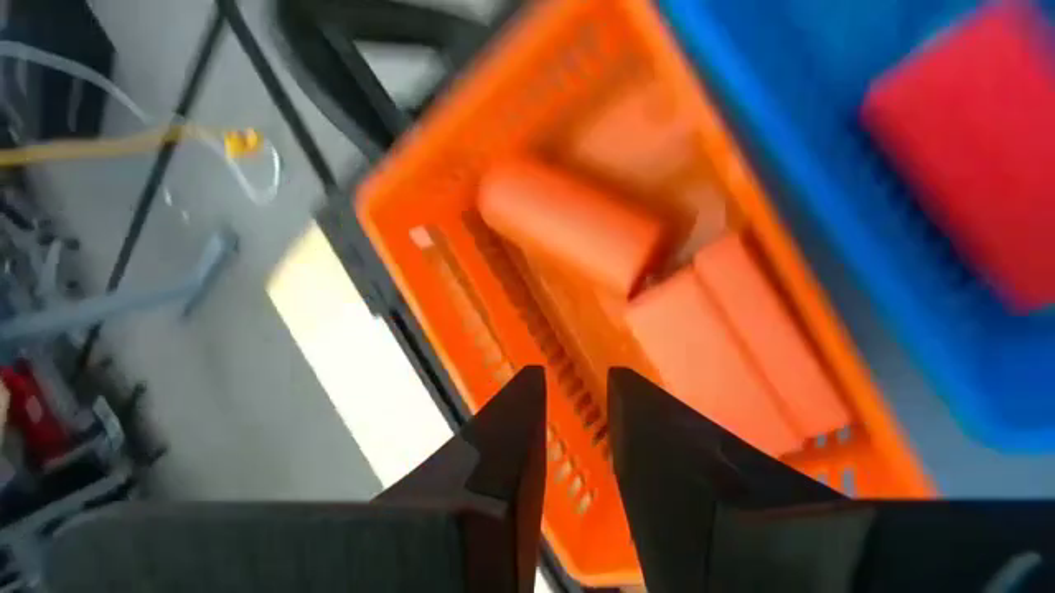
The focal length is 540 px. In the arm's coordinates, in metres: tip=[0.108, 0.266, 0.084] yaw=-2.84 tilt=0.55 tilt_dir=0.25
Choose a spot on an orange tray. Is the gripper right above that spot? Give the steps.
Orange tray: pixel (581, 96)
Where the gripper would land: (674, 310)
Gap right in the image: about -0.043 m
Gap up in the image: about 0.061 m
Image right, in the arm's axes = (cos(yaw), sin(yaw)) = (cos(-2.84), sin(-2.84)) = (-0.955, -0.297)
Image up, in the arm's axes = (-sin(yaw), cos(yaw)) = (0.297, -0.955)
Move = gap right * image right + gap up * image up = -0.043 * (-0.955, -0.297) + 0.061 * (0.297, -0.955) = (0.059, -0.045) m
Target = tip + move = (0.108, 0.266) + (0.059, -0.045) = (0.167, 0.221) m
Distance to move = sqrt(0.059^2 + (-0.045)^2) = 0.074 m
Lined up (within 0.02 m)? 0.074 >= 0.02, so no
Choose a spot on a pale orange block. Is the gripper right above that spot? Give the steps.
Pale orange block: pixel (737, 285)
Where the gripper would land: (674, 310)
Gap right in the image: about 0.018 m
Gap up in the image: about 0.012 m
Image right, in the arm's axes = (cos(yaw), sin(yaw)) = (cos(-2.84), sin(-2.84)) = (-0.955, -0.297)
Image up, in the arm's axes = (-sin(yaw), cos(yaw)) = (0.297, -0.955)
Move = gap right * image right + gap up * image up = 0.018 * (-0.955, -0.297) + 0.012 * (0.297, -0.955) = (-0.014, -0.017) m
Target = tip + move = (0.108, 0.266) + (-0.014, -0.017) = (0.094, 0.249) m
Distance to move = sqrt((-0.014)^2 + (-0.017)^2) = 0.022 m
Lined up (within 0.02 m)? 0.022 >= 0.02, so no
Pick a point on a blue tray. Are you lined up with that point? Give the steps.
Blue tray: pixel (788, 55)
Where the gripper would land: (674, 310)
Gap right in the image: about 0.021 m
Gap up in the image: about 0.070 m
Image right, in the arm's axes = (cos(yaw), sin(yaw)) = (cos(-2.84), sin(-2.84)) = (-0.955, -0.297)
Image up, in the arm's axes = (-sin(yaw), cos(yaw)) = (0.297, -0.955)
Move = gap right * image right + gap up * image up = 0.021 * (-0.955, -0.297) + 0.070 * (0.297, -0.955) = (0.001, -0.073) m
Target = tip + move = (0.108, 0.266) + (0.001, -0.073) = (0.109, 0.193) m
Distance to move = sqrt(0.001^2 + (-0.073)^2) = 0.073 m
Lined up (within 0.02 m)? 0.073 >= 0.02, so no
